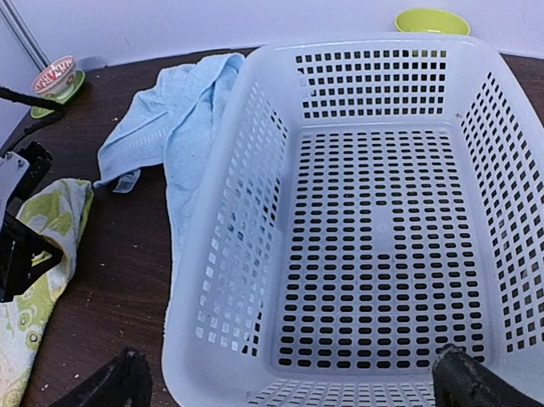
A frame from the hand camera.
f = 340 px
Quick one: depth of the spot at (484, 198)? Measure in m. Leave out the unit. 0.28
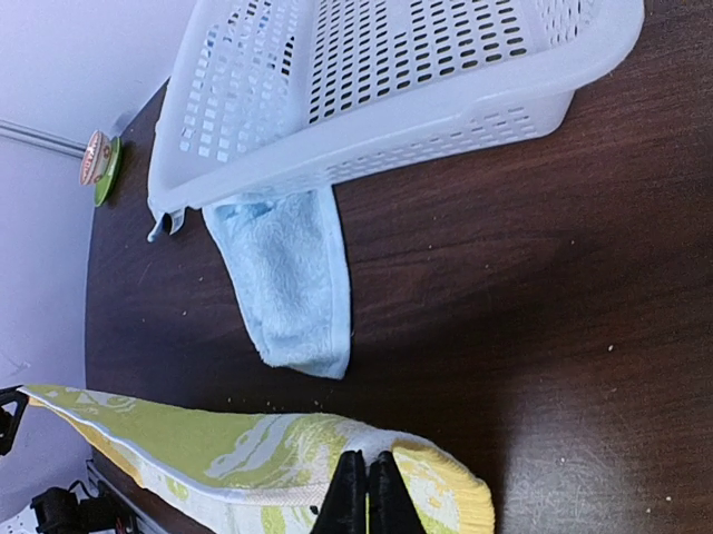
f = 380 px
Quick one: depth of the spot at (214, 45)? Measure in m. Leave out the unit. 0.24
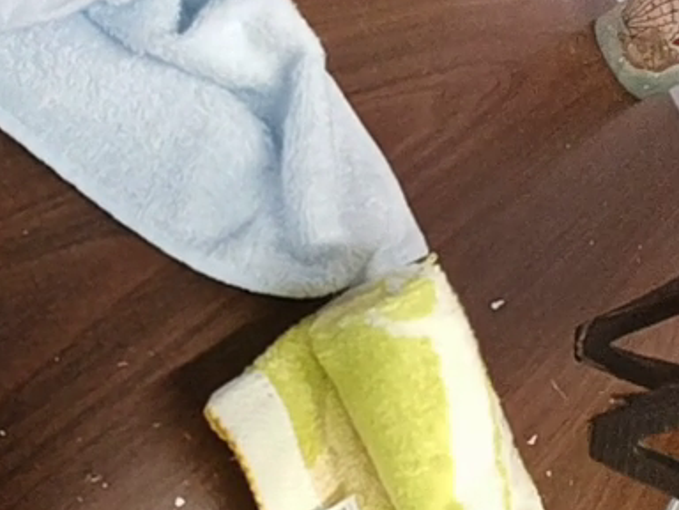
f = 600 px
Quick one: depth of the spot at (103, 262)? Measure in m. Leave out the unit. 0.17
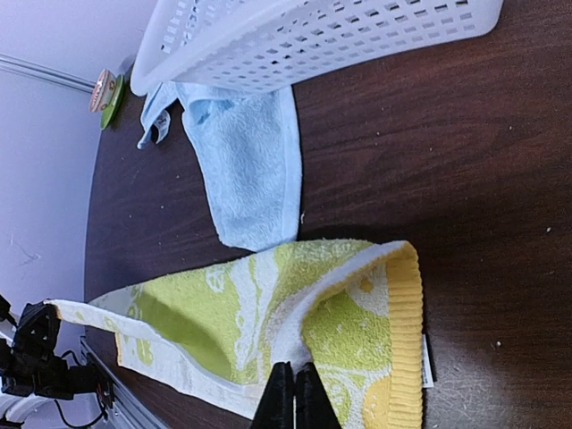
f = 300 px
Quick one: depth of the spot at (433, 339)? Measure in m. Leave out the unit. 0.14
